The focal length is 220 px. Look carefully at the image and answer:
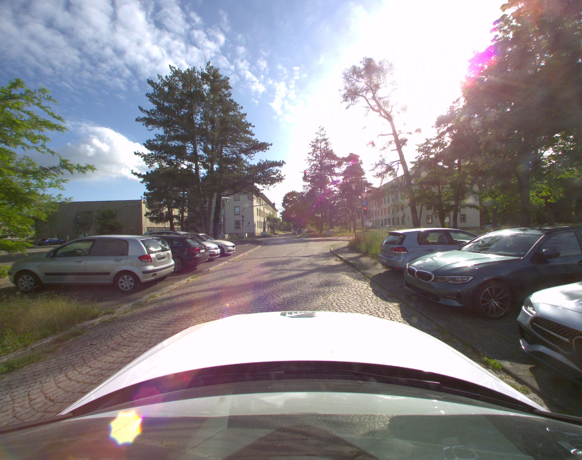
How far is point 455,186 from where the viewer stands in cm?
2233

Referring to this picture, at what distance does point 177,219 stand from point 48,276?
43901 mm

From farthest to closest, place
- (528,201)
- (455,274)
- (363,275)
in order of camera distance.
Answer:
(528,201)
(363,275)
(455,274)

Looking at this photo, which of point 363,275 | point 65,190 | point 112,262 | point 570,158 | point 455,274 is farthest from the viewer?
point 570,158

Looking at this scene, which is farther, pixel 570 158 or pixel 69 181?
pixel 570 158

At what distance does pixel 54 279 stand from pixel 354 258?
10.1 meters

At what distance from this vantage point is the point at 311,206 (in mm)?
47114

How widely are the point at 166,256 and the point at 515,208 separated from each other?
2853 cm

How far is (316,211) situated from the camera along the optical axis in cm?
5174

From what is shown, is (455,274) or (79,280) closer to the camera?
(455,274)

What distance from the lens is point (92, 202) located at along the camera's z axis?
5529 centimetres

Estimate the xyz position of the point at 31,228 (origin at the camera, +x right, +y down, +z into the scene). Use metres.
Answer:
(-7.56, -0.01, 6.23)

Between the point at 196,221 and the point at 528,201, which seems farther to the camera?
the point at 196,221

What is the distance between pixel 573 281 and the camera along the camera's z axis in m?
2.37

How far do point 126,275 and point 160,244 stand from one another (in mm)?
1429

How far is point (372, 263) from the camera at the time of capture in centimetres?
888

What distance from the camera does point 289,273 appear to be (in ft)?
24.7

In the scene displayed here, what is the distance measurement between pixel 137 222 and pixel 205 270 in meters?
58.7

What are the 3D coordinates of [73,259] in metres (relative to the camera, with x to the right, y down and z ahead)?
(-5.70, 0.79, 5.60)

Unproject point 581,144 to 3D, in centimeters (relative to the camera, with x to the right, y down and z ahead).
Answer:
(820, -238, 624)

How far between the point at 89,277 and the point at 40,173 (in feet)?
14.6

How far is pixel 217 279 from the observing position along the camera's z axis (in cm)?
709

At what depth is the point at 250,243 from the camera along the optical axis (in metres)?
24.6
